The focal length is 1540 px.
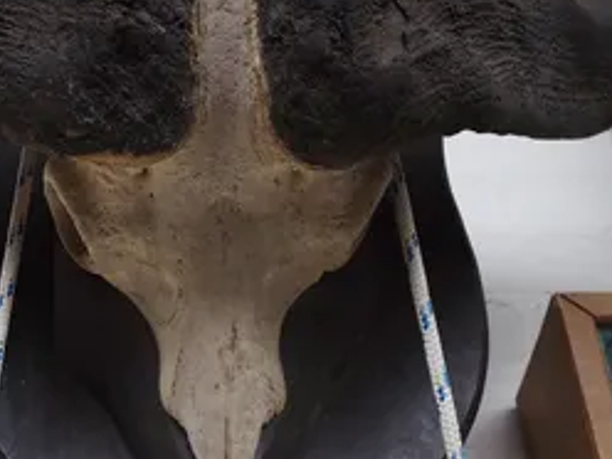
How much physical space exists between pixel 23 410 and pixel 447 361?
369 millimetres

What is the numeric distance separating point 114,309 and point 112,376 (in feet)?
0.18

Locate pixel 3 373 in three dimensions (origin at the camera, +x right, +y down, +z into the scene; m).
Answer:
(-0.26, 0.12, 1.32)

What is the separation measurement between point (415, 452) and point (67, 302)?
0.32m

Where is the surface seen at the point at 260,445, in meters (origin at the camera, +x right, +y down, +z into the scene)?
(-0.04, 0.17, 1.22)

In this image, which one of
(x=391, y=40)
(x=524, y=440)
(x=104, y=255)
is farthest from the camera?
(x=524, y=440)

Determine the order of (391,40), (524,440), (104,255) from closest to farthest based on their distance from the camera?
(391,40) < (104,255) < (524,440)

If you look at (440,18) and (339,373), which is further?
(339,373)

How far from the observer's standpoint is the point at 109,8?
1007 millimetres

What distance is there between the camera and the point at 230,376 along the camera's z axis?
1.19 metres

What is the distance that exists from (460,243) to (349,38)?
443 millimetres

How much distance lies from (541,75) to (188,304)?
1.06ft

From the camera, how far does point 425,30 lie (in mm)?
1034

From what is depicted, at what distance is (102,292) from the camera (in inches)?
51.5

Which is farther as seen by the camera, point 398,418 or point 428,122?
point 398,418

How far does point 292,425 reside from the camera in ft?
4.16

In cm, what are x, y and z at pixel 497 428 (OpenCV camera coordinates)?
(18, 18, 146)

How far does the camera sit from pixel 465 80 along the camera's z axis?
1044 millimetres

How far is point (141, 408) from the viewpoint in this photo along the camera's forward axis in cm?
126

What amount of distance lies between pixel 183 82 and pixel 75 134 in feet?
0.27

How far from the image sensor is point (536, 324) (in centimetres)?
153

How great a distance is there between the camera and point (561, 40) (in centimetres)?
113

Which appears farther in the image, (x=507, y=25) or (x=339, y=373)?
(x=339, y=373)
